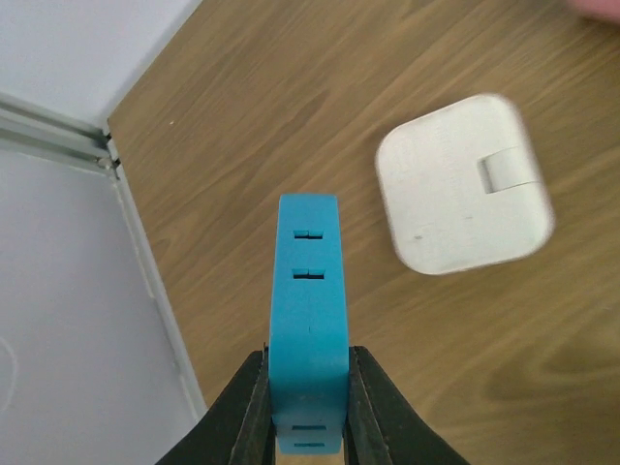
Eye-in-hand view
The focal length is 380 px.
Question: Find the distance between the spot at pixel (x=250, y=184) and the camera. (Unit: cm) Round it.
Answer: 22 cm

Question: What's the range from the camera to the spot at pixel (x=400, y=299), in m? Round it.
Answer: 0.17 m

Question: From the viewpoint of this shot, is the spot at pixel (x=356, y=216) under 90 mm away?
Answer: no

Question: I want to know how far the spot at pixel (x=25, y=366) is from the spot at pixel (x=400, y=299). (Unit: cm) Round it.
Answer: 20 cm

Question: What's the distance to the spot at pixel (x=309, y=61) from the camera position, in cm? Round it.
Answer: 21 cm

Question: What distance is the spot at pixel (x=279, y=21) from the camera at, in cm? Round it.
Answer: 22 cm

